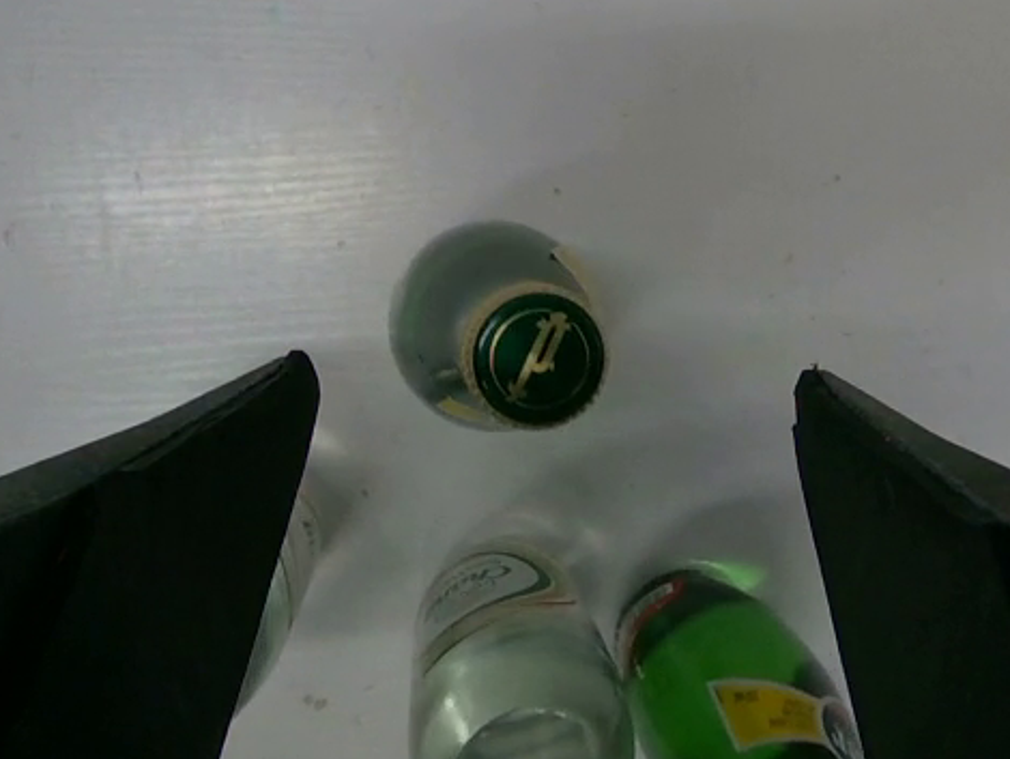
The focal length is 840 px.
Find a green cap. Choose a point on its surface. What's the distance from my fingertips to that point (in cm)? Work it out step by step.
Where the fingertips would meet: at (552, 383), depth ≈ 14.9 cm
Green cap: at (534, 362), depth ≈ 15.5 cm
Forward = object depth − fingertip depth = 15.5 − 14.9 = 0.6 cm
Right of the fingertips ≈ -0.4 cm
Down from the fingertips ≈ -0.3 cm
Straight-line distance = √(forward² + right² + down²) = √(0.6² + (-0.4)² + (-0.3)²) = 0.8 cm
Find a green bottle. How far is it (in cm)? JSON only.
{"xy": [740, 712], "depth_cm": 24.7}
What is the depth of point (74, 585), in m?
0.081
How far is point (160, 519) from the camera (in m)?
0.097
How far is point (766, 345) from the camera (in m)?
0.360
